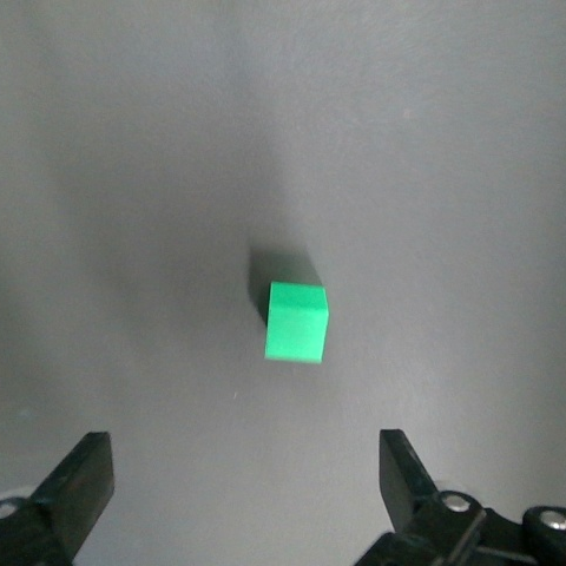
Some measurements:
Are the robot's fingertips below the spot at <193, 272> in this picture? yes
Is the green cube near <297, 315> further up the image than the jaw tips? yes
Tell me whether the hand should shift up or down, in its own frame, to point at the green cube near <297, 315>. up
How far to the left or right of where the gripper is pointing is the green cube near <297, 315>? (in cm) 2.3 centimetres right
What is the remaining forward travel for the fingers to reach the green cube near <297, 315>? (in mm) 109 millimetres
